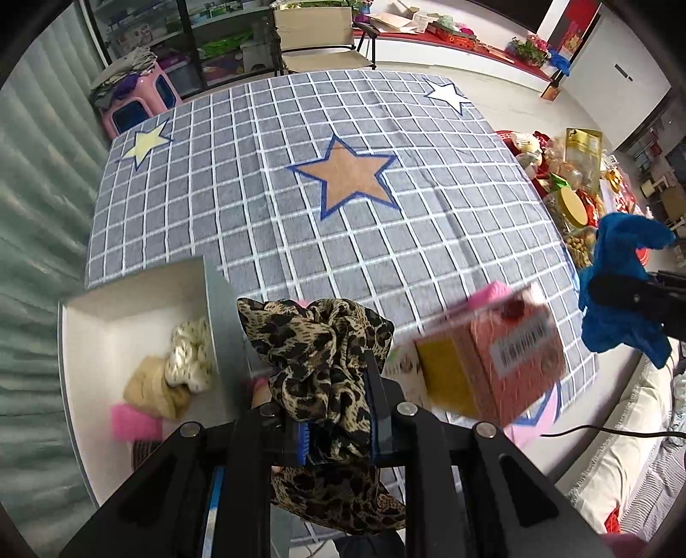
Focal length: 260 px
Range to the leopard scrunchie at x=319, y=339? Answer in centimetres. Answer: Estimated at 9.0 cm.
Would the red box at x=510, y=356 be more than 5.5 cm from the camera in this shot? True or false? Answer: true
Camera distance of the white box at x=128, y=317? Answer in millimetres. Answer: Roughly 256 mm.
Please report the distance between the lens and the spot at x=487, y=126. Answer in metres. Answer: Close to 0.398 m.
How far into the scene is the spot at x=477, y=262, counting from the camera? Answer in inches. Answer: Estimated at 12.3 in.
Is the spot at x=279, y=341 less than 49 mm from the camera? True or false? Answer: false
